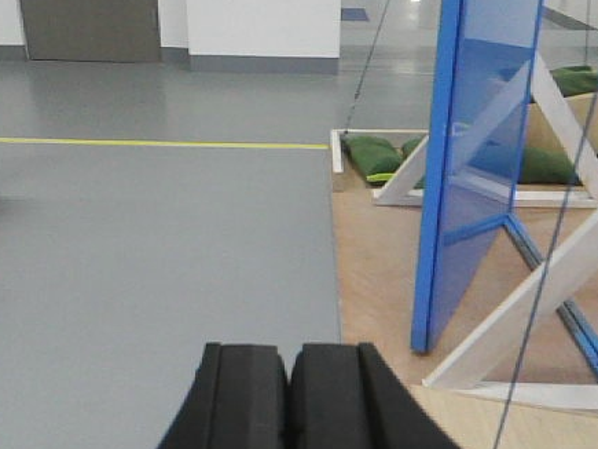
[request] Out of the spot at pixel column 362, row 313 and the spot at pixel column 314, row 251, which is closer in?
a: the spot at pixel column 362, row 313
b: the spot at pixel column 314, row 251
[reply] a
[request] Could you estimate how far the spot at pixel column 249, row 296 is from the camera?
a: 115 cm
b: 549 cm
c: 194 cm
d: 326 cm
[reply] c
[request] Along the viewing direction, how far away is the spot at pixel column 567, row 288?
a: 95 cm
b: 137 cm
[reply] b
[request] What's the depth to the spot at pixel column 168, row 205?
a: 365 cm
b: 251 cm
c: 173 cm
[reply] b
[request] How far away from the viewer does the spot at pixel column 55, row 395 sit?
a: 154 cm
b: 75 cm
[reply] a
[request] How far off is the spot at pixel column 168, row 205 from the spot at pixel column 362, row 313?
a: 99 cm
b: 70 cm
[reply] a
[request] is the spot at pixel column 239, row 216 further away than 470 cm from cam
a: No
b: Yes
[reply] a
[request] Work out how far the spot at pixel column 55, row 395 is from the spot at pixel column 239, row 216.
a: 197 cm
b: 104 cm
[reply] b
